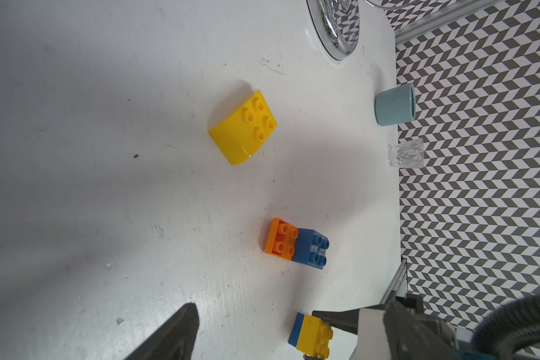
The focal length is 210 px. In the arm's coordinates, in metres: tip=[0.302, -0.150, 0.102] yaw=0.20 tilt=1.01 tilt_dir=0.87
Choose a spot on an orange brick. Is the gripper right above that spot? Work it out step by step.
Orange brick: pixel (280, 235)
Spot straight below the gripper: (188, 270)
Gap right in the picture ≈ 0.082 m
Gap up in the picture ≈ 0.016 m
Picture right, in the arm's axes = (cos(yaw), sin(yaw)) = (cos(0.20), sin(0.20)) = (0.980, 0.199)
Picture up, in the arm's axes = (-sin(yaw), cos(yaw)) = (-0.199, 0.980)
Move = gap right * picture right + gap up * picture up = 0.082 * (0.980, 0.199) + 0.016 * (-0.199, 0.980) = (0.077, 0.032) m
New position = tip + move = (0.302, -0.150) + (0.077, 0.032) = (0.379, -0.118) m
Distance to move = sqrt(0.077^2 + 0.032^2) = 0.083 m
Lined up (within 0.02 m)? 0.083 >= 0.02, so no
